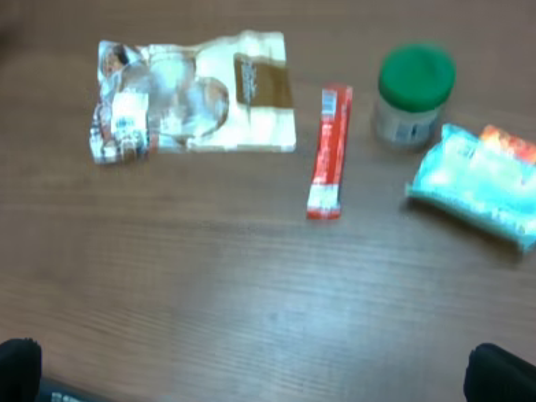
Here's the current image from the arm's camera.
### How wide must the gripper open to fit around the green-lidded jar near [418, 72]?
57mm.

### What's the camera depth reading for the white barcode sticker near [331, 98]?
492mm.

### Give the true size of the green-lidded jar near [418, 72] along its longest axis.
98mm.

